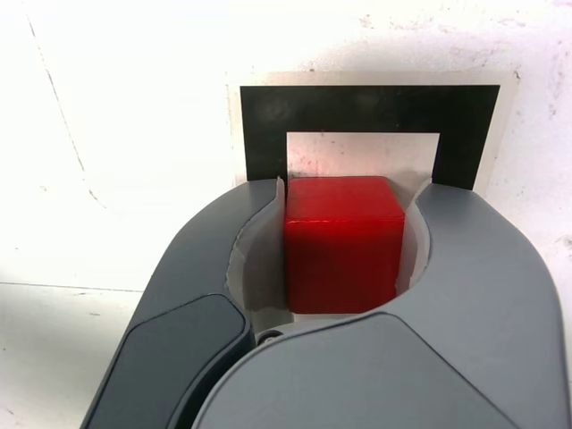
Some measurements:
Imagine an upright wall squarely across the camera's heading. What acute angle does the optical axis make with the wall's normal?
60 deg
